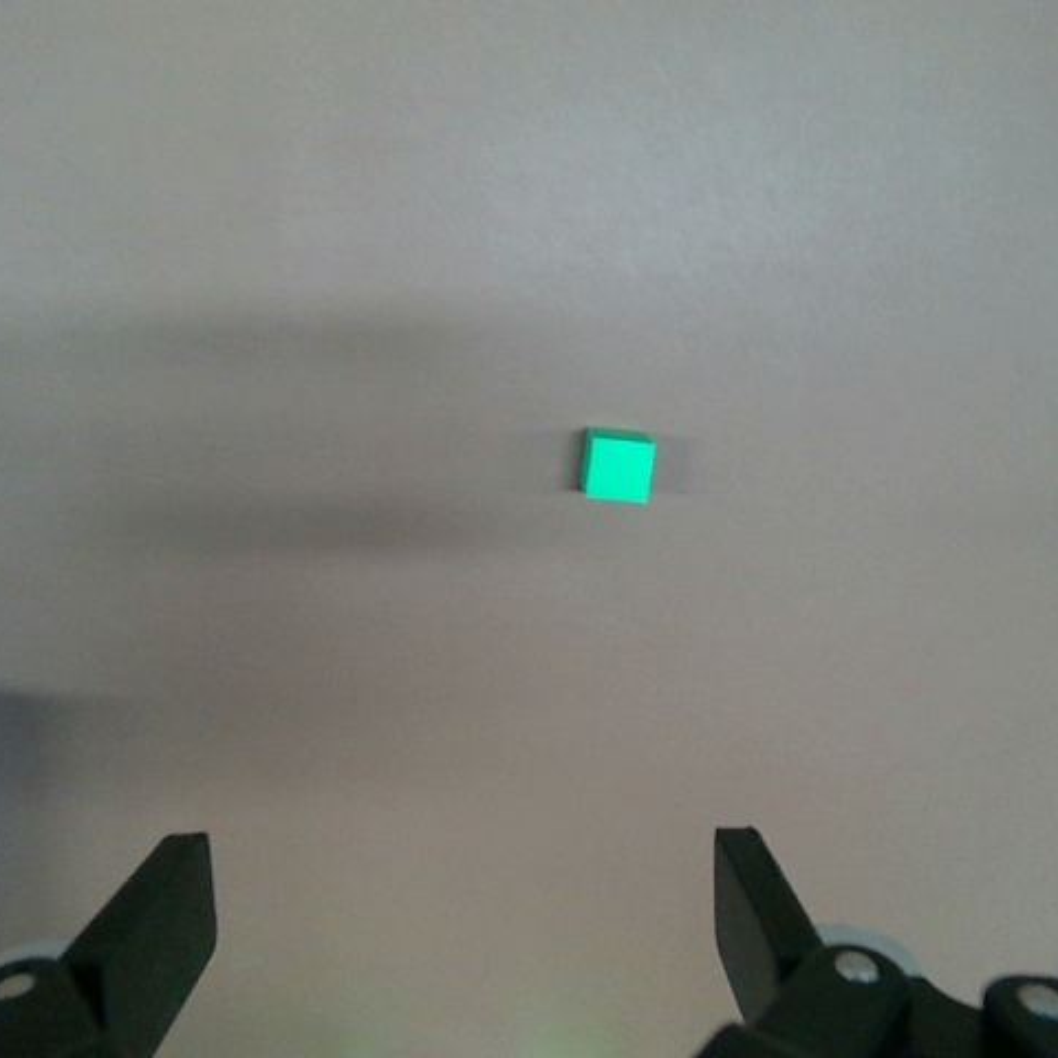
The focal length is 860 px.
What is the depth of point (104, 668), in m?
0.552
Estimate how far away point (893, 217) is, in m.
0.470
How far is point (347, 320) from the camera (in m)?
0.486
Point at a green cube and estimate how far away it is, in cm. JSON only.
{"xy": [618, 466], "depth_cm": 48.1}
